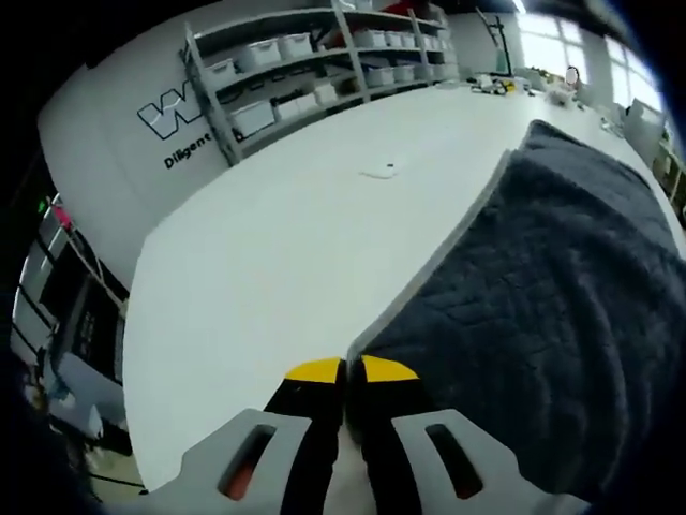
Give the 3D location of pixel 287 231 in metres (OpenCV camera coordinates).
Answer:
(-0.068, -0.029, 0.255)

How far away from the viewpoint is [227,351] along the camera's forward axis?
0.16 meters

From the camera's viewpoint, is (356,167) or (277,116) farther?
(277,116)

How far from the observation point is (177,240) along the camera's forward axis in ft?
1.24

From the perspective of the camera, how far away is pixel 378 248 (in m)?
0.19

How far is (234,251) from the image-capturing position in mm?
262

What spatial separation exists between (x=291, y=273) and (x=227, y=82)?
198.9cm

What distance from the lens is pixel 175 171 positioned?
68.79 inches

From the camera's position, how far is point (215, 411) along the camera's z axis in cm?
11.9

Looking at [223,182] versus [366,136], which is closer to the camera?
[366,136]

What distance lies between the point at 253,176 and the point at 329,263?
397 millimetres

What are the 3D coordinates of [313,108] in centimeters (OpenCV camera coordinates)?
(-35.2, -154.7, 201.1)

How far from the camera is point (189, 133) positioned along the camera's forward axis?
1638 millimetres

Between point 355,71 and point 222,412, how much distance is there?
268.0 centimetres

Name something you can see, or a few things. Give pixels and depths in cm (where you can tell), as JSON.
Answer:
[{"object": "dark grey towel", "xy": [557, 279]}, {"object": "white table", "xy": [279, 247], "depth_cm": 23.8}]

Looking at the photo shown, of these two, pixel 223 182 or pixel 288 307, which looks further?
pixel 223 182

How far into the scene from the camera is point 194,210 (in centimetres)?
47.6

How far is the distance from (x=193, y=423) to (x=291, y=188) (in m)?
0.34
